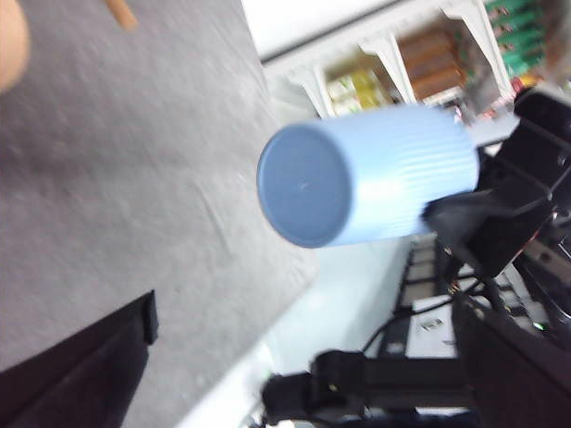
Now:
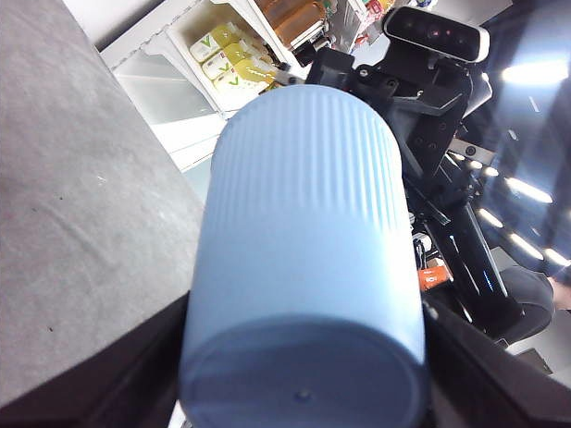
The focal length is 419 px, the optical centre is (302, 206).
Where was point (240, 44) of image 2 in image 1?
[374, 92]
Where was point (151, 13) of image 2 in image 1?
[305, 47]
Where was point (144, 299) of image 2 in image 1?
[246, 293]
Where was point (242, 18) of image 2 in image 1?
[384, 69]
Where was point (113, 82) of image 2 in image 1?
[268, 100]
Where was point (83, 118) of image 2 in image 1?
[240, 123]
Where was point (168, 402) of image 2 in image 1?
on the gripper
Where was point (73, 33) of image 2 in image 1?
[248, 51]
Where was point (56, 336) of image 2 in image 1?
[180, 298]
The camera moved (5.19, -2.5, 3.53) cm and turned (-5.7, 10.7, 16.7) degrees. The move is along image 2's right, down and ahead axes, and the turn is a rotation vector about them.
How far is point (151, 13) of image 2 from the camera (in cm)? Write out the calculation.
Same point in image 1: (305, 47)
Lens distortion: small
Corrected for the turn = (305, 47) rotated by (5.7, -10.7, -16.7) degrees = (169, 11)
Shift in x = 169 - 151 = 18 px
Pixels from centre = 169 - 302 = -133 px
Depth = (focal length * move right - pixels from centre * move ahead) / shift = (419 * 5.19 - (-133) * 3.53) / 18 = (2174.61 - (-469.49)) / 18 = 2644.1 / 18 = 146.9 cm
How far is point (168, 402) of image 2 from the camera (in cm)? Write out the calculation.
Same point in image 1: it moves with the camera, so can't triangulate
Depth by eye: about 10.4 cm
